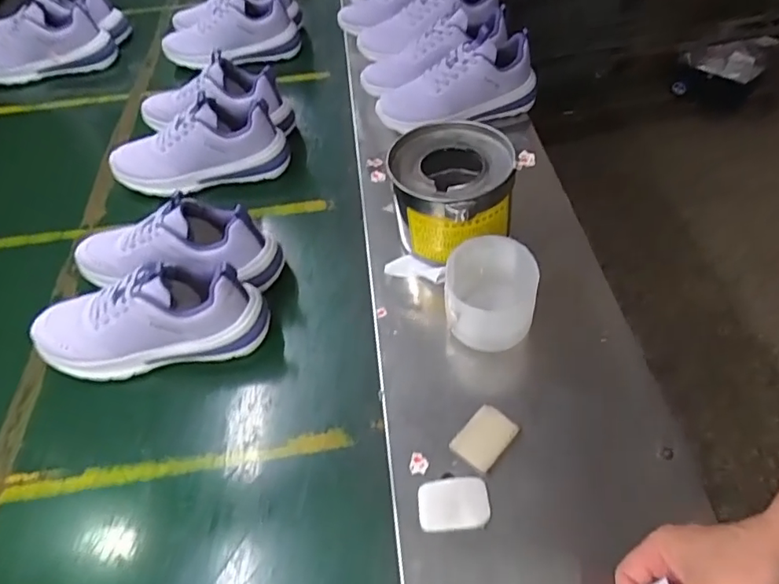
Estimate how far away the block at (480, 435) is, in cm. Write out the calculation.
Opposite edges: (502, 412), (464, 460)
Real size parallel to the image plane: about 5.7 cm
Size in the image = sqrt((502 - 464)^2 + (460 - 412)^2) = 61 px
Focal length: about 540 px
Distance from the camera = focal length * real size / size in the image = 540 * 5.7 / 61 = 50.5 cm
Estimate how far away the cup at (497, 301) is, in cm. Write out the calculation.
Opposite edges: (492, 235), (492, 352)
Real size parallel to the image plane: about 12.1 cm
Size in the image = 352 - 235 = 117 px
Distance from the camera = focal length * real size / size in the image = 540 * 12.1 / 117 = 55.8 cm
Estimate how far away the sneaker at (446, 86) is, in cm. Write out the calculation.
Opposite edges: (375, 112), (533, 69)
Real size parallel to the image plane: about 24.3 cm
Size in the image = sqrt((533 - 375)^2 + (112 - 69)^2) = 164 px
Distance from the camera = focal length * real size / size in the image = 540 * 24.3 / 164 = 80.0 cm
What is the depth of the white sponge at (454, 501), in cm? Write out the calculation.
Opposite edges: (418, 504), (490, 504)
Real size parallel to the image plane: about 6.2 cm
Size in the image = 490 - 418 = 72 px
Distance from the camera = focal length * real size / size in the image = 540 * 6.2 / 72 = 46.5 cm
